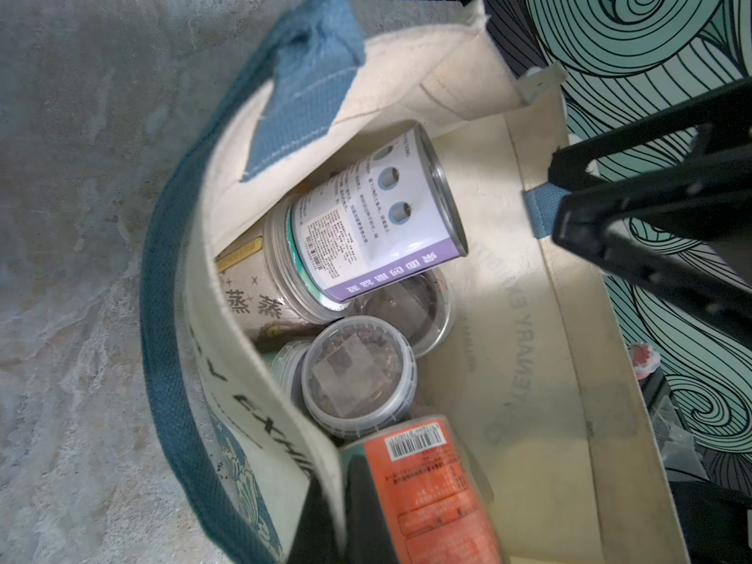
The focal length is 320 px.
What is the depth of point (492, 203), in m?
0.244
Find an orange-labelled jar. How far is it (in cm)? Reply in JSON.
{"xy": [424, 492], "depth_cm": 15.1}
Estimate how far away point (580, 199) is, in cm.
11.1
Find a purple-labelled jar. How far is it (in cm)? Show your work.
Position in the image: (375, 219)
Edges: (349, 167), (395, 281)
Size in the image = √((395 − 349)² + (281 − 167)²) = 123 px
True size ≈ 6.5 cm
Distance from the camera = focal length × true size / size in the image = 320 × 6.5 / 123 = 16.9 cm
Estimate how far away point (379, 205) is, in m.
0.165
